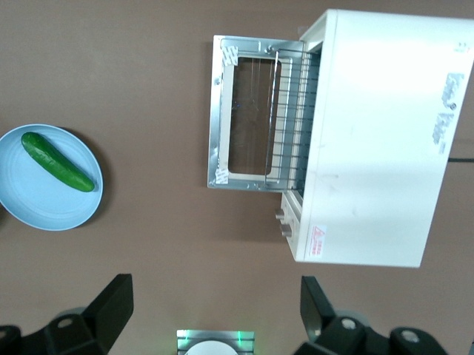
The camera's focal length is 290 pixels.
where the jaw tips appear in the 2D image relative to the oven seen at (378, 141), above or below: below
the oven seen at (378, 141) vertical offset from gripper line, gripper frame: up by 2.9in
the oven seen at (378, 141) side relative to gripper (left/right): right
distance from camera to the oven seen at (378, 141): 15.7in
